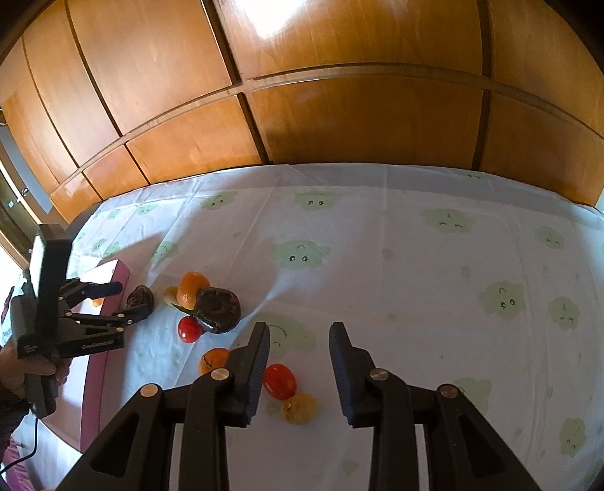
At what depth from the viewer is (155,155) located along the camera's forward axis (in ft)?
1.551

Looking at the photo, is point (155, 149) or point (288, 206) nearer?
point (288, 206)

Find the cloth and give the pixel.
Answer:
[382,234]

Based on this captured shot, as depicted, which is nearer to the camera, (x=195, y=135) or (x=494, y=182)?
(x=494, y=182)

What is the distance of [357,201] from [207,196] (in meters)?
0.257

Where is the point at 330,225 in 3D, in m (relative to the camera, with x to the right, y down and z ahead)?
(0.034, -0.024, 0.287)

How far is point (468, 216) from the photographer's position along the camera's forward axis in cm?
25.4

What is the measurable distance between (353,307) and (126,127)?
62.6cm

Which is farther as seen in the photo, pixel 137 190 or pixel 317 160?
pixel 137 190

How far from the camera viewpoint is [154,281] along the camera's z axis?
0.286 metres

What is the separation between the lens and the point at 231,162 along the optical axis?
0.455 metres

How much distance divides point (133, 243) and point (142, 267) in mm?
90

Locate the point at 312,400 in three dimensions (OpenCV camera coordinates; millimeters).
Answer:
(8, 115, 152)

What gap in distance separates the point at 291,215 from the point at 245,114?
21.8cm

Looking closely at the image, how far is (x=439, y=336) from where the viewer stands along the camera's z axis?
0.176m

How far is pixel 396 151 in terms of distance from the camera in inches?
13.67

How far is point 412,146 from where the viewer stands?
33.1 cm

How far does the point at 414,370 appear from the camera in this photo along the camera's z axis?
6.41 inches
